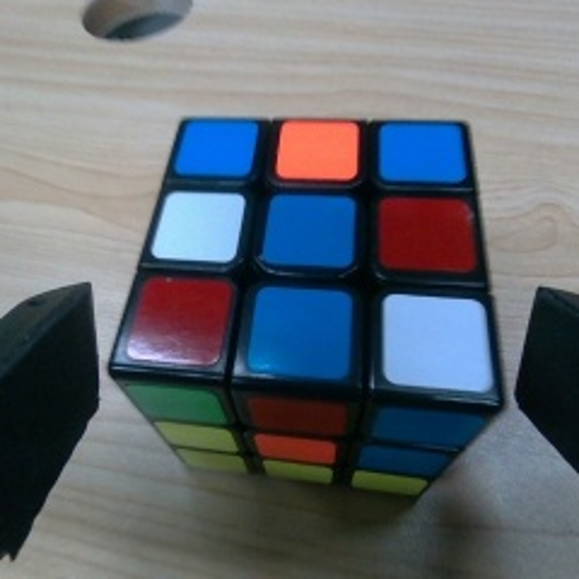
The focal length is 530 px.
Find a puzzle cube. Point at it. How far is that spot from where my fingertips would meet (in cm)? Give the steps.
Where the fingertips would meet: at (296, 319), depth ~ 11.2 cm
Puzzle cube: at (307, 360), depth ~ 7.5 cm
Ahead = object depth - fingertip depth = 7.5 - 11.2 = -3.7 cm
Right of the fingertips ~ -0.1 cm
Down from the fingertips ~ 0.4 cm
Distance = sqrt(ahead**2 + right**2 + down**2) = sqrt((-3.7)**2 + (-0.1)**2 + 0.4**2) = 3.7 cm
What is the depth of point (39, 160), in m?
0.19
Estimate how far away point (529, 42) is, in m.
0.19
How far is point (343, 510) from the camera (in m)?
0.12
